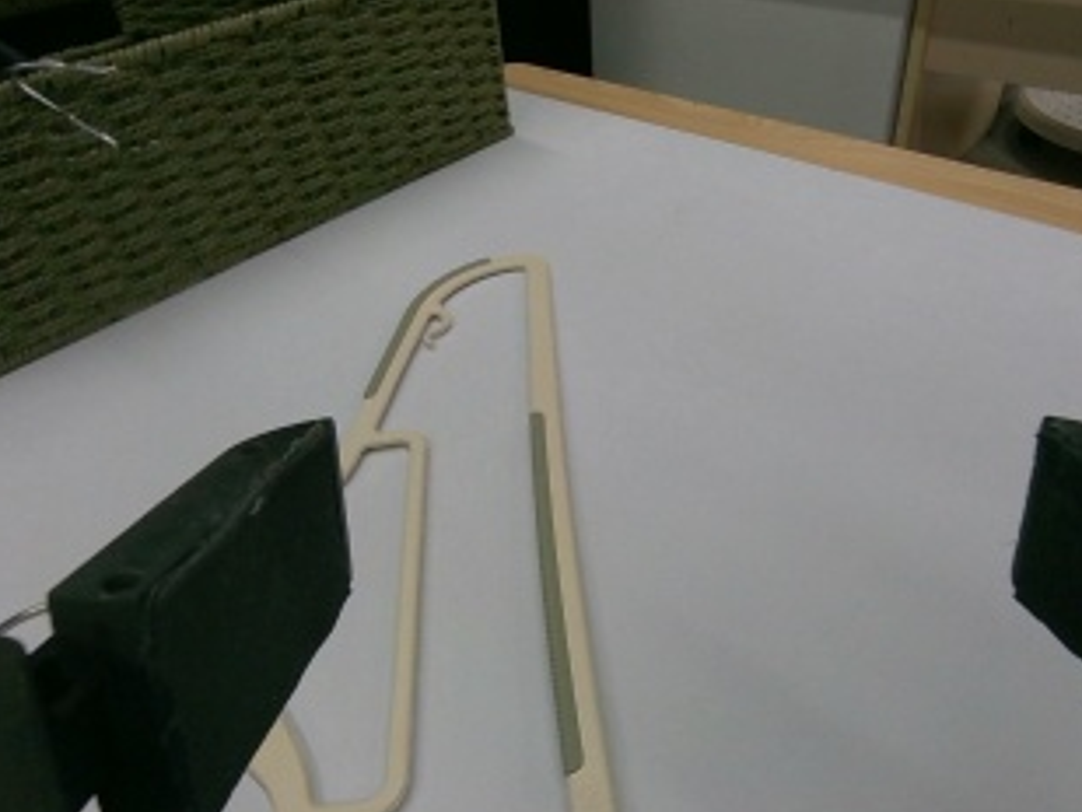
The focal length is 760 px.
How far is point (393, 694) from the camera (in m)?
0.229
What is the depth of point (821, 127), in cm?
154.9
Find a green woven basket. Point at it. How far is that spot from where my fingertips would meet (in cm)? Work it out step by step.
Where the fingertips would meet: at (671, 446), depth ≈ 11.2 cm
Green woven basket: at (285, 110), depth ≈ 42.2 cm
Forward = object depth − fingertip depth = 42.2 − 11.2 = 31.0 cm
Right of the fingertips ≈ -19.1 cm
Down from the fingertips ≈ -16.9 cm
Distance = √(forward² + right² + down²) = √(31.0² + (-19.1)² + (-16.9)²) = 40.1 cm
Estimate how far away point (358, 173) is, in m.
0.470
